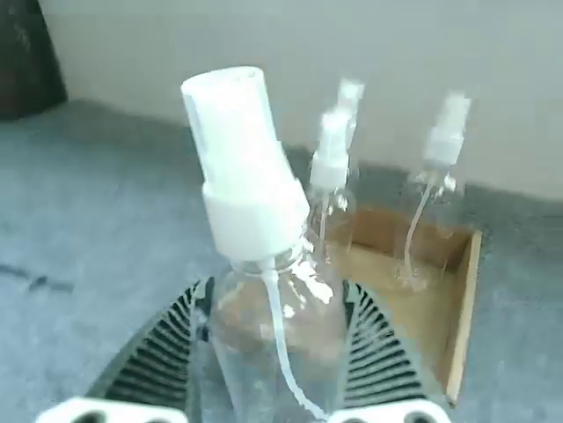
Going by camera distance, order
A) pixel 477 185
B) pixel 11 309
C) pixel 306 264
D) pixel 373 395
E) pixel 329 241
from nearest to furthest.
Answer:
1. pixel 373 395
2. pixel 306 264
3. pixel 329 241
4. pixel 11 309
5. pixel 477 185

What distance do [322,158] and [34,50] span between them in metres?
0.626

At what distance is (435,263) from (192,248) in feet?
0.700

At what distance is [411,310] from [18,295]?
31.4 cm

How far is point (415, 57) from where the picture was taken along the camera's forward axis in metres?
0.414

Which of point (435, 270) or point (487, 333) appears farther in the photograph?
point (435, 270)

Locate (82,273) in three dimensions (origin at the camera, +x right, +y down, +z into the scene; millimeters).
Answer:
(-181, 53, 343)

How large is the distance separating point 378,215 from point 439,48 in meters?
0.191

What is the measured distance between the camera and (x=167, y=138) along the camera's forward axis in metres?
0.564

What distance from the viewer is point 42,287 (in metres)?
0.331

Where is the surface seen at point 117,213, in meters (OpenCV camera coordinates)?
(-0.183, 0.002, 0.417)

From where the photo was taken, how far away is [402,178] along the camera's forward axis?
464mm

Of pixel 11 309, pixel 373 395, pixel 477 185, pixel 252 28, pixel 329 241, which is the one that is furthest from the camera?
pixel 252 28

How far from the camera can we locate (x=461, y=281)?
29.0 centimetres

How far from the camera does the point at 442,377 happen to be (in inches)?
9.34

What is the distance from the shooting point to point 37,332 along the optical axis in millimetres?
293

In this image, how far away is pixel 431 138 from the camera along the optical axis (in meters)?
0.263

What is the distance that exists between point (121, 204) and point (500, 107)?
0.406 m

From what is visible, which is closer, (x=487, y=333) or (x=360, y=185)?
(x=487, y=333)

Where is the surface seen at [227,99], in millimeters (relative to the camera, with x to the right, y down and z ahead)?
(-13, -22, 79)

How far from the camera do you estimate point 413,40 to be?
0.407 metres

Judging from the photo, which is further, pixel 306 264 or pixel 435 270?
pixel 435 270

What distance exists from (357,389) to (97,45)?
681mm
